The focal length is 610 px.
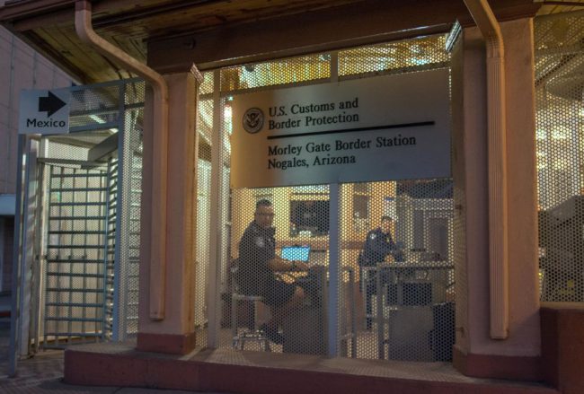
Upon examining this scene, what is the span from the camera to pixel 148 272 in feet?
19.6

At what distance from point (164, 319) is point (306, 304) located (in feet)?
4.53

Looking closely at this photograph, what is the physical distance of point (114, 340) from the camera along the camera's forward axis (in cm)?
665

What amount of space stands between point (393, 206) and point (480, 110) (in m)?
1.13

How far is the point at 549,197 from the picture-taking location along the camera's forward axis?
16.0 feet

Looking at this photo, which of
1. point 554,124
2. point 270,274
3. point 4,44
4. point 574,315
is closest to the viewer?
point 574,315

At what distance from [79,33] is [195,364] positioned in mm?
3066

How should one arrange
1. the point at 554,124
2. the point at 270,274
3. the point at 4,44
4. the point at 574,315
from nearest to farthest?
the point at 574,315
the point at 554,124
the point at 270,274
the point at 4,44

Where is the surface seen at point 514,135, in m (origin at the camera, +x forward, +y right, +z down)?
(4.66, 1.70, -0.47)

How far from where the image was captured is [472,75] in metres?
4.86

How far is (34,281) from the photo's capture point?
24.4 ft

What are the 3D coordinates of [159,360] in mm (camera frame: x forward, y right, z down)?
(5574, -1207, 1490)

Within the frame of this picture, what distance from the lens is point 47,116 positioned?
6.70m

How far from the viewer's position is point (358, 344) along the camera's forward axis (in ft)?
18.2

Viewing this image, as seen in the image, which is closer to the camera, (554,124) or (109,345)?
(554,124)

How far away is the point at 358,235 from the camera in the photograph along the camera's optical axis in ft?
18.2

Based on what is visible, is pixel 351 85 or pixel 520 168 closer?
pixel 520 168

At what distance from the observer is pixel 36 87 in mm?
18281

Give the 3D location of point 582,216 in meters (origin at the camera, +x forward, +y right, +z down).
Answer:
(4.83, 2.30, 0.16)

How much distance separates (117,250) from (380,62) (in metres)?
3.46

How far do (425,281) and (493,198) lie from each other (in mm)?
1059

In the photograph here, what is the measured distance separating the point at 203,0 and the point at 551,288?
375 cm

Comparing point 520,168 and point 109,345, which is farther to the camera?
point 109,345
